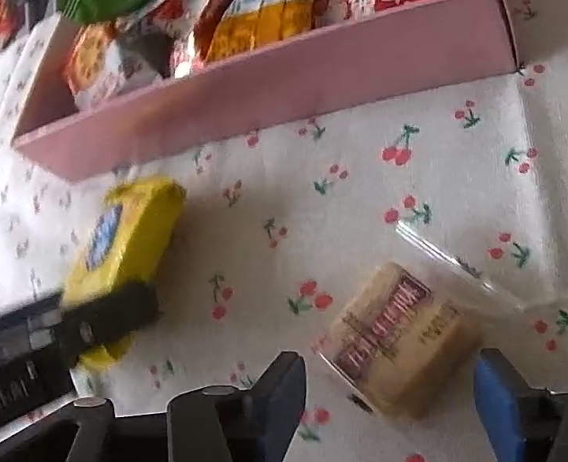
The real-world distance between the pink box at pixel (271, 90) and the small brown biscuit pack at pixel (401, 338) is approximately 12.0 cm.
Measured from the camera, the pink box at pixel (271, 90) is 23.4 cm away.
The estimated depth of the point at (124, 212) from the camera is 24.2 cm.
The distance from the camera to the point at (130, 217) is 23.7 cm.
